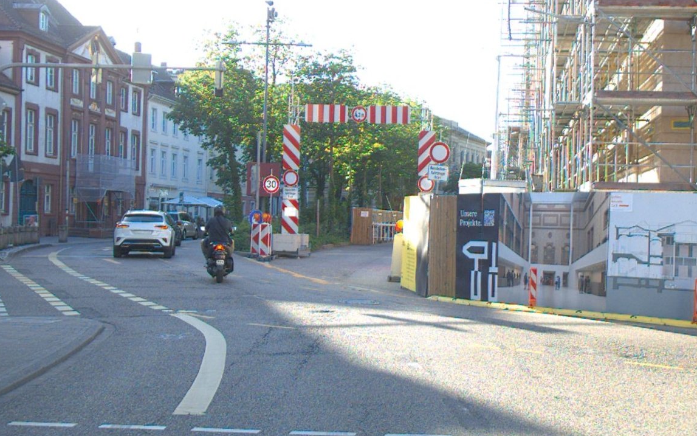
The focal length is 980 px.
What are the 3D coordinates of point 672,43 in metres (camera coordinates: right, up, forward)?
(7.99, 4.09, 23.76)

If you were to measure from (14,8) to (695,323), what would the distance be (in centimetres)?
5343

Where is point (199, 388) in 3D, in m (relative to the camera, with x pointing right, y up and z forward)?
(-1.34, -1.46, 8.93)

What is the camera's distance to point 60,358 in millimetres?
10795

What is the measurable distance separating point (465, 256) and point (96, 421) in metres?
12.2

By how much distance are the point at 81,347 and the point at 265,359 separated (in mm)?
2382

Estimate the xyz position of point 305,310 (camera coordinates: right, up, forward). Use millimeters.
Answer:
(-710, -1467, 16393)

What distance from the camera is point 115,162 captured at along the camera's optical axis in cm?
6432

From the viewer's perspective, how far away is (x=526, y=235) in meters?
17.8

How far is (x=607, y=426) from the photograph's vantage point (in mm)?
7398

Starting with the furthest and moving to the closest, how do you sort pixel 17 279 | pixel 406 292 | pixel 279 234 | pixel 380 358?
pixel 279 234, pixel 17 279, pixel 406 292, pixel 380 358

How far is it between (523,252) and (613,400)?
925 centimetres

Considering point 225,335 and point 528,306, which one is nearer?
point 225,335

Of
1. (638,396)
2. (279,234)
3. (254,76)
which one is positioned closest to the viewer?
(638,396)

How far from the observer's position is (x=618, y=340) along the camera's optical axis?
12.7 meters

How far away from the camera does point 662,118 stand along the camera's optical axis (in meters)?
24.0

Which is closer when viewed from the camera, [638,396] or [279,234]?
[638,396]

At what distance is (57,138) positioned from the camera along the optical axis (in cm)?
6089

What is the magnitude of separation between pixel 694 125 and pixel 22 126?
4276 centimetres

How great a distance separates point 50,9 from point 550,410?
65.7 meters

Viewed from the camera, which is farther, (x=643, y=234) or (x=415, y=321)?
(x=643, y=234)

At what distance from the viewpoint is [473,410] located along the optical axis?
7922mm

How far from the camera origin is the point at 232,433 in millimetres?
7070
